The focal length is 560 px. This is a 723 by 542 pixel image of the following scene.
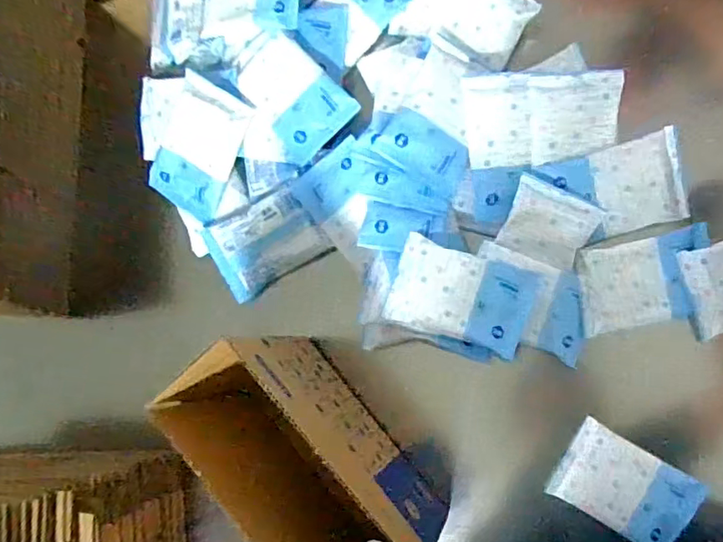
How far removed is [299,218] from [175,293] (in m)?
0.464

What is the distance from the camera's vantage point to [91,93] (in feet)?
2.738

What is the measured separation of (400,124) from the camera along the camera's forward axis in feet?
1.852

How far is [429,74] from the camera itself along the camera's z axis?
576 mm

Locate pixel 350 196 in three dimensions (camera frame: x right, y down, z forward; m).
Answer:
(-0.006, -0.075, 0.619)

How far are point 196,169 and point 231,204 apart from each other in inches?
2.09

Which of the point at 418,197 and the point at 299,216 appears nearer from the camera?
the point at 418,197

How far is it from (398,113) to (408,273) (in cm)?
15.3

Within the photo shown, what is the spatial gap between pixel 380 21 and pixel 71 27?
0.391 meters

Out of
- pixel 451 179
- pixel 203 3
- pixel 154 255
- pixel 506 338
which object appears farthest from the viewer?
pixel 154 255

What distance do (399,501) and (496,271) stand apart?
235 mm

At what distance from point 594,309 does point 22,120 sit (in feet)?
2.233

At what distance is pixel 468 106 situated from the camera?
560 mm

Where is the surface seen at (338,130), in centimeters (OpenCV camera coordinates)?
(-1.8, -14.4, 63.1)

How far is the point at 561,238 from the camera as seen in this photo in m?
0.537

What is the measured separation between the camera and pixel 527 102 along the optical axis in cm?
54.3

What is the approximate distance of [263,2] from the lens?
0.676m

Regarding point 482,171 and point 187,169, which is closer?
point 482,171

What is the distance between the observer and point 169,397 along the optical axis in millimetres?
507

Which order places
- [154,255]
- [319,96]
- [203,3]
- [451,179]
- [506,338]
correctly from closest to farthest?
[506,338], [451,179], [319,96], [203,3], [154,255]

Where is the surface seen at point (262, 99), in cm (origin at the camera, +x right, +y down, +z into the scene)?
(-9.8, -17.8, 65.9)

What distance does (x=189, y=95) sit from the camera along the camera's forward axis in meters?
0.684
